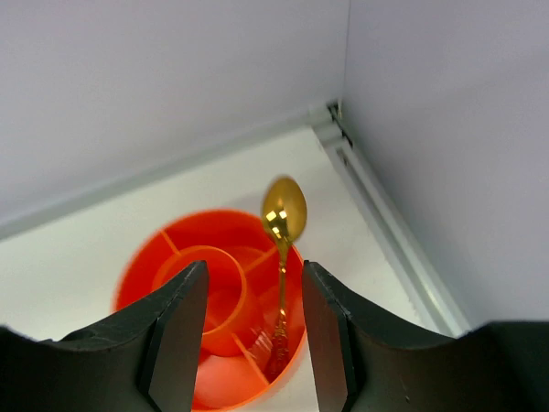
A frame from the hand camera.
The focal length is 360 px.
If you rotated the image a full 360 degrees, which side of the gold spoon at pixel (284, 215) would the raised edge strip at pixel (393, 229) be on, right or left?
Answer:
right
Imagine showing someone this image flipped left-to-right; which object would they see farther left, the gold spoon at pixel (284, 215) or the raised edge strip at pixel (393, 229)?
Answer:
the raised edge strip
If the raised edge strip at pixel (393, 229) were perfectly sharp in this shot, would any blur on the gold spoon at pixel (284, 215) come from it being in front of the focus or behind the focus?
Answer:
in front of the focus
